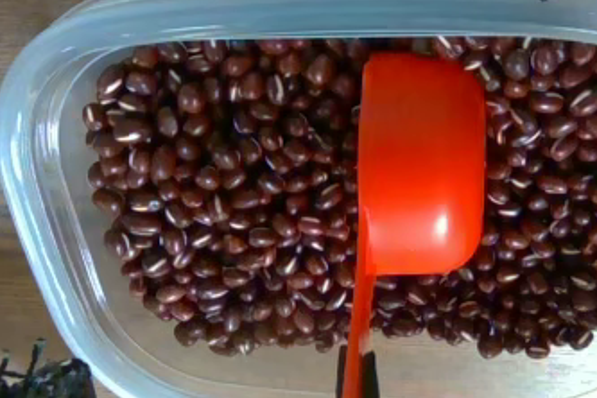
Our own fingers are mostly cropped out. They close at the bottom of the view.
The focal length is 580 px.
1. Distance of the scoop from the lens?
Looks like 131 millimeters.
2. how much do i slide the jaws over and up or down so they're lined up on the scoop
That's 8 millimeters right and 32 millimeters up.
